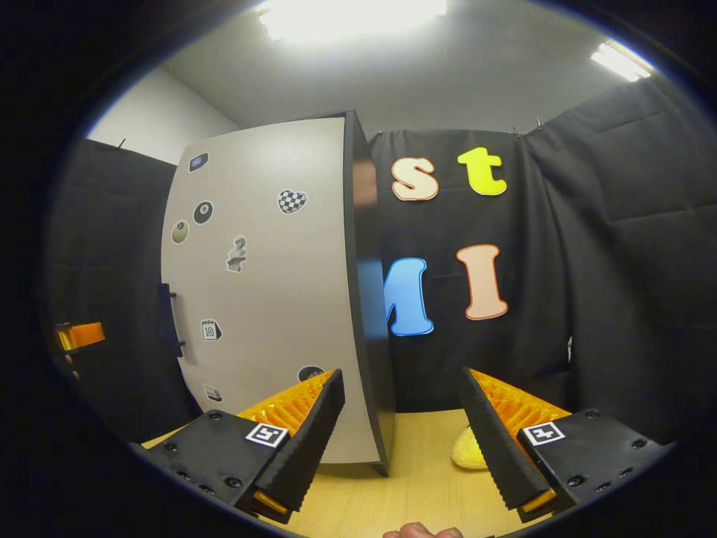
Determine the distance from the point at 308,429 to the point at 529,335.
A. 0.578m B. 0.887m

B

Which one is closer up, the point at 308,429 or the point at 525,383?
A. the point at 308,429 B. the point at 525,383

A

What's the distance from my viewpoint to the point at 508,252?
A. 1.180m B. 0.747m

B

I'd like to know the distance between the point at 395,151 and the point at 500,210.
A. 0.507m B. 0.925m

A

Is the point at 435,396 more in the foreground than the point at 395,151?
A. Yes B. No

A

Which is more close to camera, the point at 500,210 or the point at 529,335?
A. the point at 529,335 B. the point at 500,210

A

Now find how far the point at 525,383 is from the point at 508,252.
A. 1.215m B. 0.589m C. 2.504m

B

